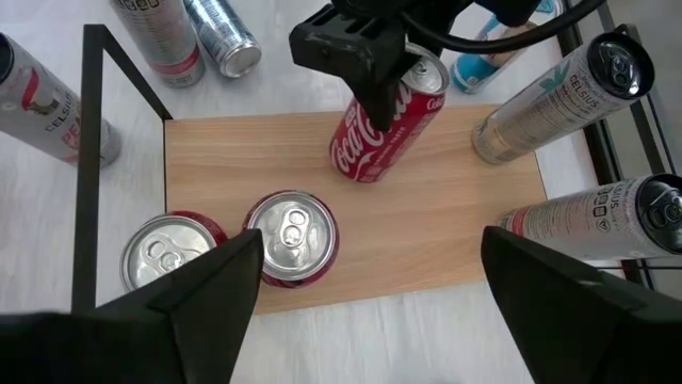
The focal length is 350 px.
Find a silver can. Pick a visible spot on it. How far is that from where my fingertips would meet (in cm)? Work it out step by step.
Where the fingertips would meet: at (372, 251), depth: about 10.9 cm
Silver can: at (226, 37), depth: about 36.2 cm
Forward = object depth - fingertip depth = 36.2 - 10.9 = 25.3 cm
Right of the fingertips: about -12.9 cm
Down from the fingertips: about -18.1 cm
Straight-line distance = sqrt(forward^2 + right^2 + down^2) = sqrt(25.3^2 + (-12.9)^2 + (-18.1)^2) = 33.7 cm
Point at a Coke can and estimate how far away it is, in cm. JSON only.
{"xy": [366, 149], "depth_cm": 28.5}
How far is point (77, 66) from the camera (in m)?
0.380
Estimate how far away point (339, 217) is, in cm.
34.5
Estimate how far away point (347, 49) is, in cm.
16.2
